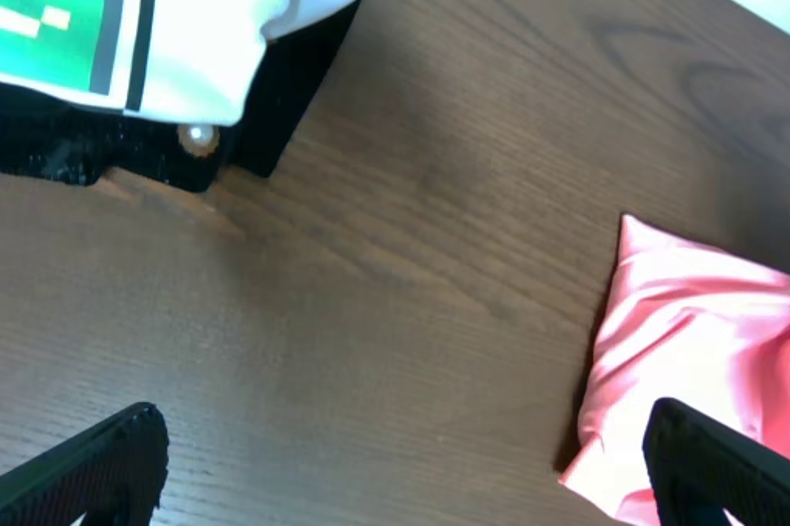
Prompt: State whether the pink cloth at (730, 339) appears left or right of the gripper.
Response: That's right.

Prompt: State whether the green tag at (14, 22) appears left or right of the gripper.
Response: That's left.

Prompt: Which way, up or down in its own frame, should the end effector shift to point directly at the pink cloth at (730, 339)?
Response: Shift down.

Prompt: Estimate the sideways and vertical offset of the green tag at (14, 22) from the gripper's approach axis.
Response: Move the gripper 14.7 centimeters to the left and 6.6 centimeters up.

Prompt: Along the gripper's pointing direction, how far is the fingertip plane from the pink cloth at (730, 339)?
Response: 24.0 centimeters or so.

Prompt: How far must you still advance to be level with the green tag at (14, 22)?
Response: Looks like 14.0 centimeters.

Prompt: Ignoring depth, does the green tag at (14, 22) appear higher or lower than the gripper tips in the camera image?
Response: The green tag at (14, 22) is higher in the camera image.

